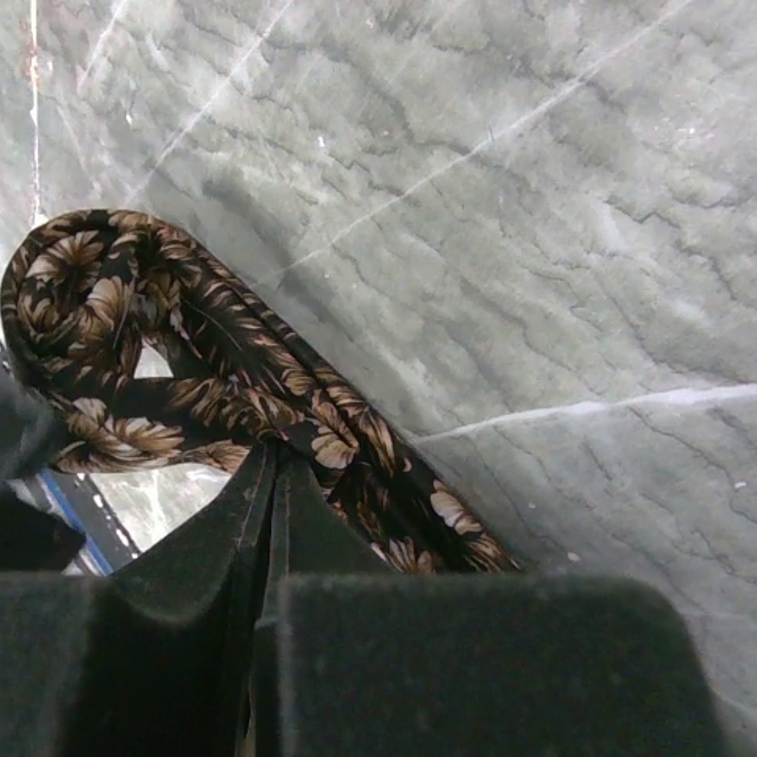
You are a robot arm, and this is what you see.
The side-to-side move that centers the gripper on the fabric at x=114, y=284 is four centimetres to the left.
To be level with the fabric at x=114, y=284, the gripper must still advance three centimetres.
